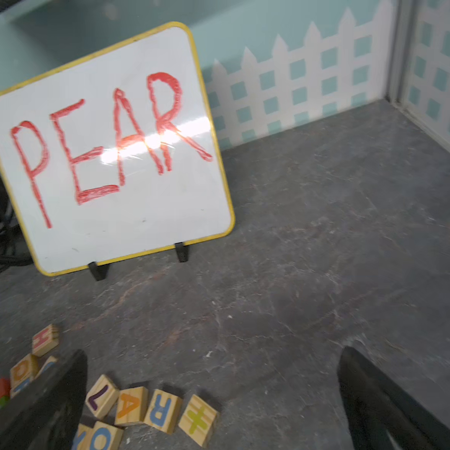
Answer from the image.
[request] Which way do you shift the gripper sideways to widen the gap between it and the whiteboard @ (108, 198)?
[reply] Right
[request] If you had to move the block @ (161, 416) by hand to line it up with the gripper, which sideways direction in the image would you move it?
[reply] Right
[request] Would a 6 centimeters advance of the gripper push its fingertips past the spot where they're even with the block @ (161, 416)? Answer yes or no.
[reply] No
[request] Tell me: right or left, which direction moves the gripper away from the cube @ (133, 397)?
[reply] Right
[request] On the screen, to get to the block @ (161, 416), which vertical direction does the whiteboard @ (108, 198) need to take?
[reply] Down
